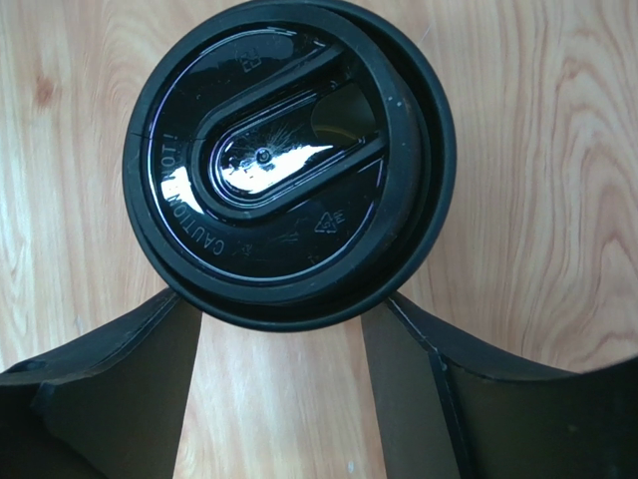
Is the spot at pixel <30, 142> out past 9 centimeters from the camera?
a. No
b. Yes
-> b. Yes
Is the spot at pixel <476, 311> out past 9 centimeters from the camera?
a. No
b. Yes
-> b. Yes
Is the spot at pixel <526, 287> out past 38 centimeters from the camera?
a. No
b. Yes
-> a. No
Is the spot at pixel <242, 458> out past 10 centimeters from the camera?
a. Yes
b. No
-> a. Yes
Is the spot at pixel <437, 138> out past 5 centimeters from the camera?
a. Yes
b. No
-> a. Yes
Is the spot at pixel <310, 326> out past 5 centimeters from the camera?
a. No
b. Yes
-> b. Yes
